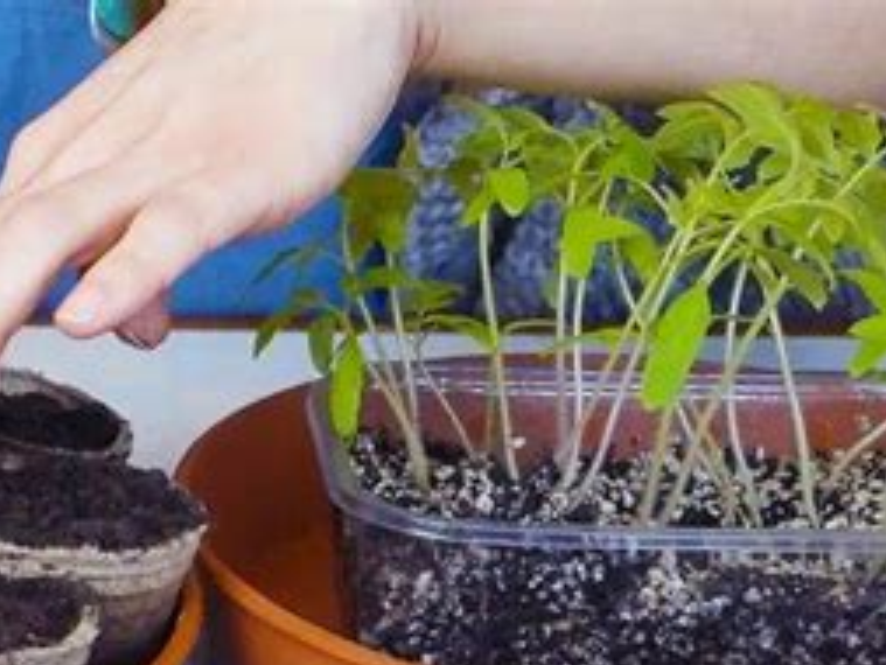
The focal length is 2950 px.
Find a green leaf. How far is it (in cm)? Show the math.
Pixel: (674, 348)
Opposite edges: (649, 407), (702, 285)
Apparent size = √((702 - 649)² + (407 - 285)²) = 133 px
Actual size ≈ 2.7 cm
Distance from the camera = focal length · actual size / apparent size = 2950 · 2.7 / 133 = 59.9 cm
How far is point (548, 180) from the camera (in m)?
0.65
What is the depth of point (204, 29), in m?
0.66
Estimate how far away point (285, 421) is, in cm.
72.8
